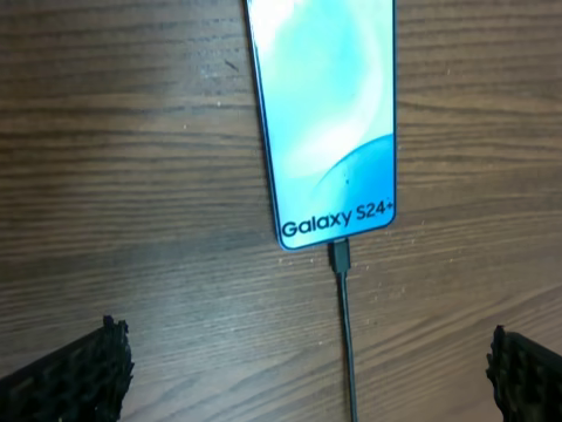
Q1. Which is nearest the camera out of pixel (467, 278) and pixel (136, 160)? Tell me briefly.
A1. Pixel (136, 160), by the look of it.

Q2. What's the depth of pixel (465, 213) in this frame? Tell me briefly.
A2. Close to 25.8 cm.

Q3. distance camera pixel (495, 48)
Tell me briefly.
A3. Maybe 22.1 cm.

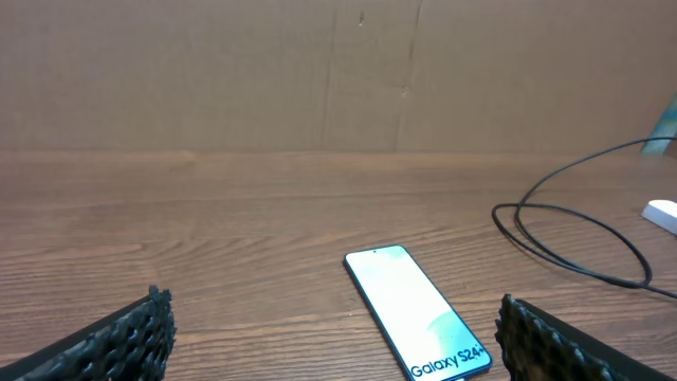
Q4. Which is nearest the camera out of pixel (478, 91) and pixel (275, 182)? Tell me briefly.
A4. Pixel (275, 182), by the look of it.

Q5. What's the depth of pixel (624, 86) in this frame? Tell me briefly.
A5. Close to 74.3 cm.

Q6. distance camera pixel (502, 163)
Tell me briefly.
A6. Maybe 68.4 cm.

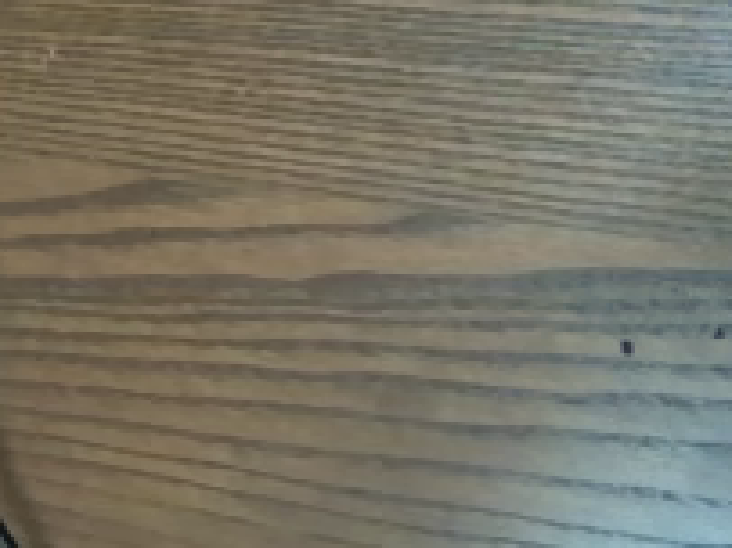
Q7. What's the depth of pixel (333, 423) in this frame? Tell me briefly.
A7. Close to 28.1 cm.

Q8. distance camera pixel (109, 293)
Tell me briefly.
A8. Maybe 30.5 cm.

